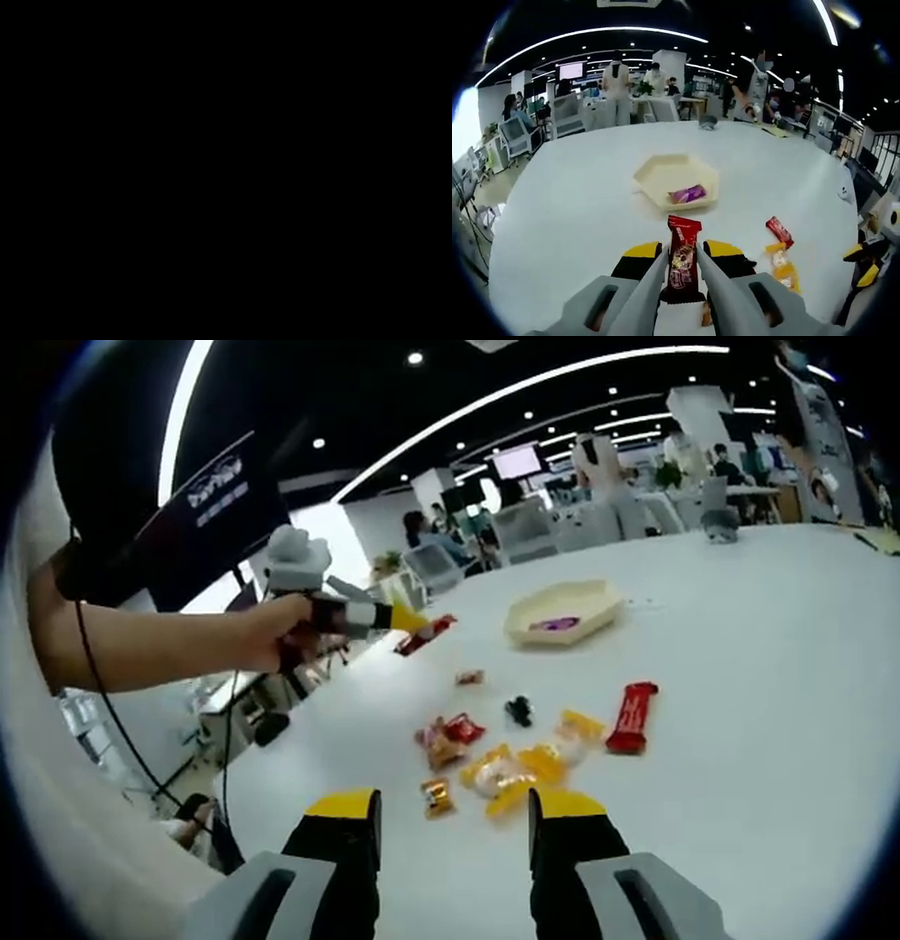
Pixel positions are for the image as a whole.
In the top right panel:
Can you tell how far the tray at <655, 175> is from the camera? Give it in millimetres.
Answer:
388 mm.
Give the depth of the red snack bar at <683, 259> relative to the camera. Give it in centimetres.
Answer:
10.1 cm.
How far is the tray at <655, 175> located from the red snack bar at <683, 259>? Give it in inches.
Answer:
11.8 in.
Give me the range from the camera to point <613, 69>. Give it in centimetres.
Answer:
152.7 cm.
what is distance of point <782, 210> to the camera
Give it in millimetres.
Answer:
316 mm.
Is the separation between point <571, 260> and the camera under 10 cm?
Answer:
No.
